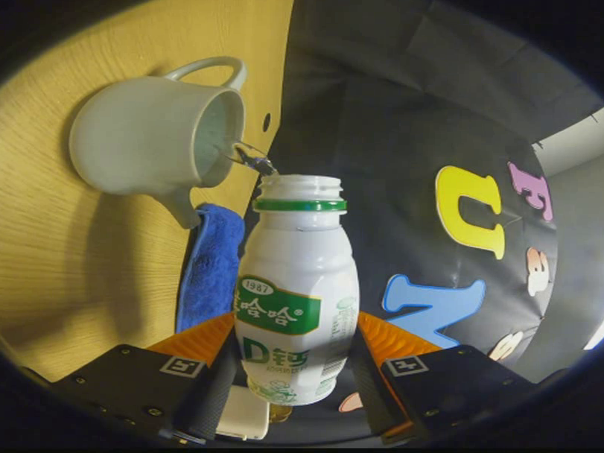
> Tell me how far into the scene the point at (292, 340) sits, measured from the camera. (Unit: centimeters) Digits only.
8.6
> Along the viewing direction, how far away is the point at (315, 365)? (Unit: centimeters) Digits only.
9.3
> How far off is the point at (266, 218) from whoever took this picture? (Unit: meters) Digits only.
0.094
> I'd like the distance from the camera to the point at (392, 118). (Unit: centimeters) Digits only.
57.0
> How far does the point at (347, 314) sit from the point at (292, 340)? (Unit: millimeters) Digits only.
29
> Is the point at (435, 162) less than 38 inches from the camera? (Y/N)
Y.
